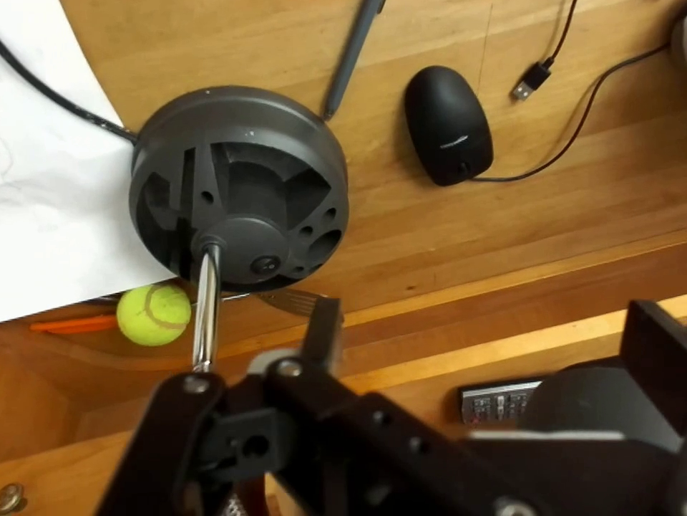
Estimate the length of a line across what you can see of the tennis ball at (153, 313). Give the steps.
Real size ≈ 5.6 cm
Endpoints: (153, 284), (153, 345)
Size in the image = 345 - 284 = 61 px
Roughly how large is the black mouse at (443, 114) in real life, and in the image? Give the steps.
Real size ≈ 9.7 cm
Endpoints: (426, 68), (467, 178)
Size in the image = sqrt((467 - 426)^2 + (178 - 68)^2) = 117 px
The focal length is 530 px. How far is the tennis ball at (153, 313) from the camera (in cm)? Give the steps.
Depth = focal length * real size / size in the image = 530 * 5.6 / 61 = 48.7 cm
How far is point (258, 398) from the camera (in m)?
0.113
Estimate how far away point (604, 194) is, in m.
0.519
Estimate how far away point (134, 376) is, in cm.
59.2
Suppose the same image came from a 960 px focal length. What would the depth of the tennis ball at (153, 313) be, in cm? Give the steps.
Depth = focal length * real size / size in the image = 960 * 5.6 / 61 = 88.1 cm
